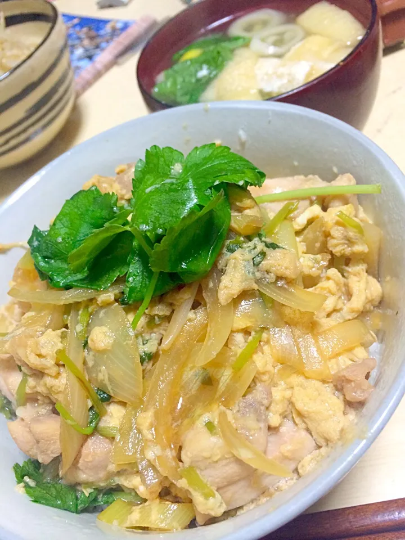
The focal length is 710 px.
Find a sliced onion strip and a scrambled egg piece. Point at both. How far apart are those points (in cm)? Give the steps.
Sliced onion strip: at (73, 398), depth ≈ 22.7 cm
Scrambled egg piece: at (319, 410), depth ≈ 21.6 cm
Difference across the image ≈ 7.7 cm
Depth difference = 22.7 - 21.6 = 1.1 cm
Total distance = sqrt(difference across the image^2 + depth difference^2) = sqrt(7.7^2 + 1.1^2) = 7.8 cm
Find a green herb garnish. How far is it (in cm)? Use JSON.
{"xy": [153, 226], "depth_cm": 22.7}
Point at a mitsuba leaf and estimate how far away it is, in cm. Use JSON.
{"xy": [183, 183], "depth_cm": 23.4}
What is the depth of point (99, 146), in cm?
29.5
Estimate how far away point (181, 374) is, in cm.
22.6
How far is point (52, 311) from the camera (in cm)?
24.7
